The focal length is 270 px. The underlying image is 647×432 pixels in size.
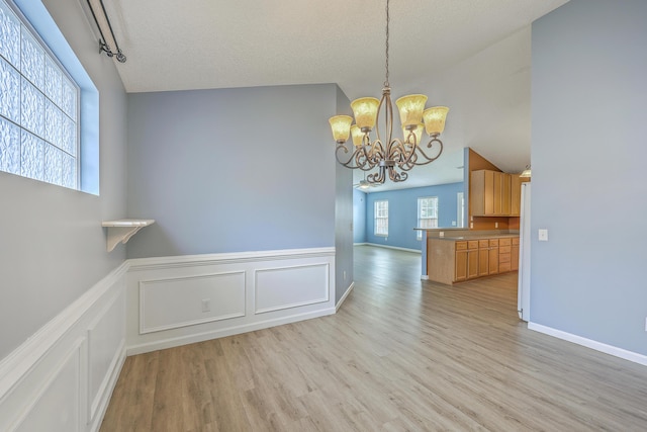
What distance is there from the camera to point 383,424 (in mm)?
1559

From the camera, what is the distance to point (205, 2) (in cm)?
178

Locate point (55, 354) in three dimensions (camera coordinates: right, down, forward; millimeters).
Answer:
(-1043, 538, 1041)

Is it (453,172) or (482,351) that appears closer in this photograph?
(482,351)

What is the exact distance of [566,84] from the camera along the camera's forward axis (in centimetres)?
250

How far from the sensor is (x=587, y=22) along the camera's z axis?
2.35 m

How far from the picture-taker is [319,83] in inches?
126

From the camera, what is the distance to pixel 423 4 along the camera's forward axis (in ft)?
6.77

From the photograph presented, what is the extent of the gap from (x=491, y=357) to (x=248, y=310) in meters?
2.31

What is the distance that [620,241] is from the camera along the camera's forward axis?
2.21 metres

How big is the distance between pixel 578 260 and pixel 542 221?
0.45 meters

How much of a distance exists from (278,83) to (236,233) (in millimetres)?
1689

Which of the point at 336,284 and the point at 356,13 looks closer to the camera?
the point at 356,13

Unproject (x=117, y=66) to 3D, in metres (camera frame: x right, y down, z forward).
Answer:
(-1.63, -1.18, 2.12)

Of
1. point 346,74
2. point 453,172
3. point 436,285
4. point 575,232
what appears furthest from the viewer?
point 453,172

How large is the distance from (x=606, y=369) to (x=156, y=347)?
3714 mm

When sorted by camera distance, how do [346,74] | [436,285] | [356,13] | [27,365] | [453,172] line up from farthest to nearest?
[453,172] → [436,285] → [346,74] → [356,13] → [27,365]

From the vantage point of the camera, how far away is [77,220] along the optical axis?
1325 mm

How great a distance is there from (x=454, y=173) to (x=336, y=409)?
712 centimetres

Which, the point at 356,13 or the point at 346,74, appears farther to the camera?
the point at 346,74

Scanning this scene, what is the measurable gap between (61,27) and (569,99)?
3.69m

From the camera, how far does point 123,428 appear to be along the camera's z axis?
1.54 metres

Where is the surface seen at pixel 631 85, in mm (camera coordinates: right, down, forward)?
(2463, -1043, 2143)
